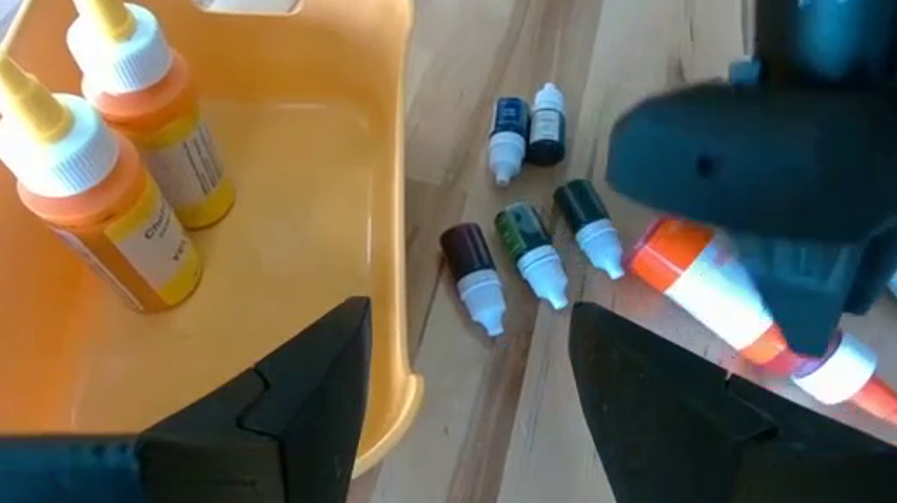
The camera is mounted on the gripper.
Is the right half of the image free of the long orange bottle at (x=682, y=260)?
no
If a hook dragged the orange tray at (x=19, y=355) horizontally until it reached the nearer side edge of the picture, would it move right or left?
left
